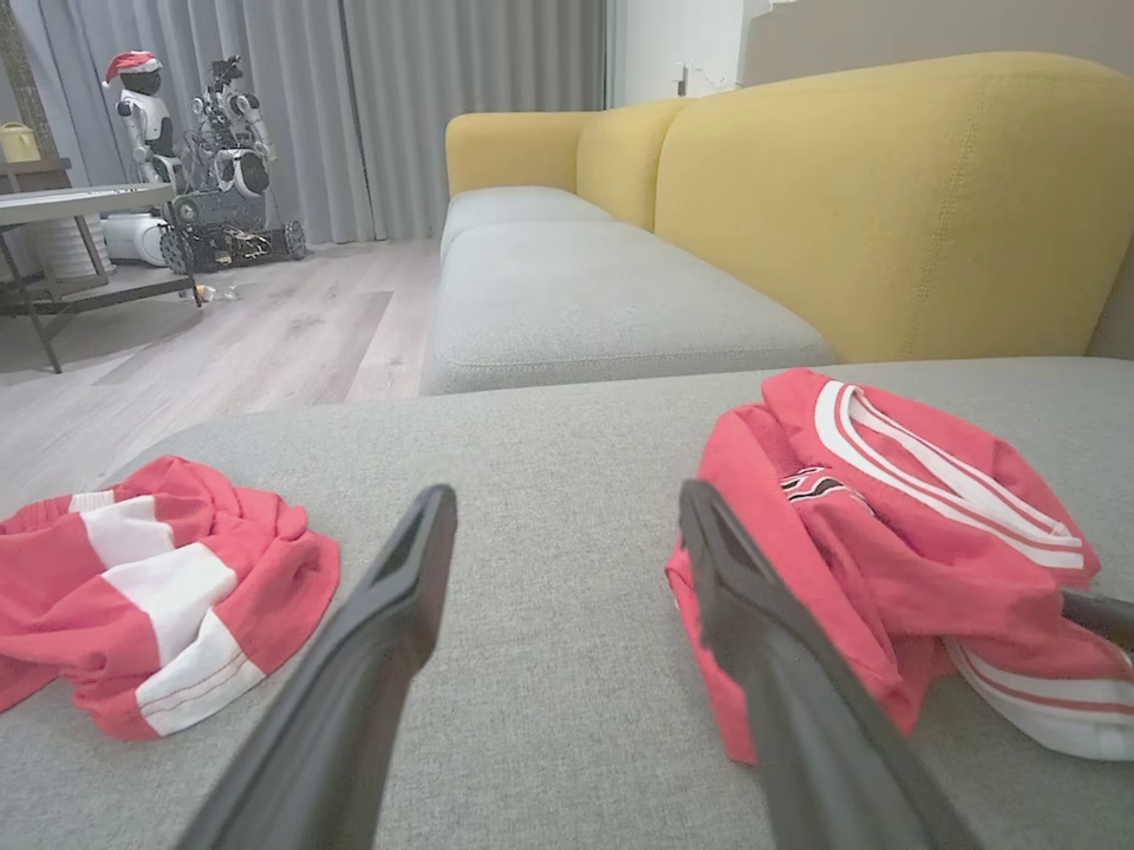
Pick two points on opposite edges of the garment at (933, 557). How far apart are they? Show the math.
Actual span ≈ 24.2 cm
Opposite edges: (786, 371), (1091, 757)
Span in the image = √((1091 − 786)² + (757 − 371)²) = 492 px
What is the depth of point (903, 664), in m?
0.22
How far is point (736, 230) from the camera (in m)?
1.16
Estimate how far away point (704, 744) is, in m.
0.23
